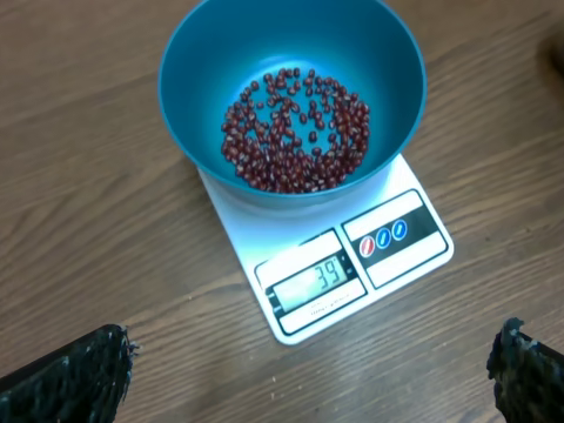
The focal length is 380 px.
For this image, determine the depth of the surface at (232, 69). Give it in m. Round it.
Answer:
Estimated at 0.30 meters.
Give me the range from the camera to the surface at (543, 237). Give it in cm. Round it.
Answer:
It's 30 centimeters away.
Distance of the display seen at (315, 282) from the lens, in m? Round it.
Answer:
I'd estimate 0.28 meters.
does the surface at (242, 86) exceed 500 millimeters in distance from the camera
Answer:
no
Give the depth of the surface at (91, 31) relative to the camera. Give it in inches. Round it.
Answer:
The depth is 16 inches.
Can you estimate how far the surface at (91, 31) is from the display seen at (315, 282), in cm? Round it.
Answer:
Approximately 34 centimeters.
